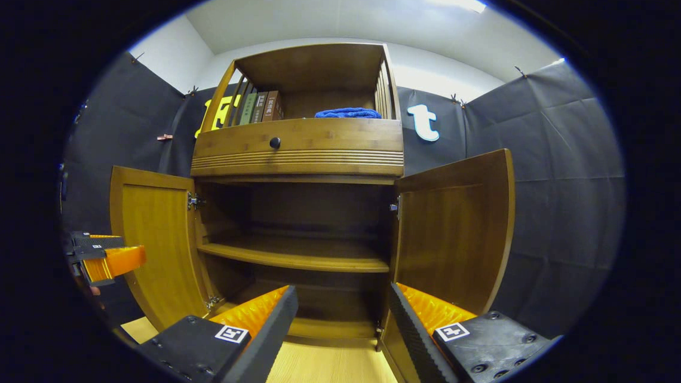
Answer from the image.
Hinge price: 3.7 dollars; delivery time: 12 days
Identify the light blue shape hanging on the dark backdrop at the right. A letter "t" decoration.
How far is the point at (364, 285) from me, looking through this camera in inches? A rough figure will do. Approx. 31 inches
Is it more than 8 inches from the camera to the dark knob at (275, 141)? Reply YES or NO. YES
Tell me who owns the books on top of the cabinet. Can't tell from the photo.
Let me know the depth of the point at (310, 104). (Unit: inches) A rough figure will do. Approx. 34 inches
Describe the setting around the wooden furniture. It stands in an indoor space with dark sheets hung along pale walls.
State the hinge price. The hinge price is 3.7 dollars.
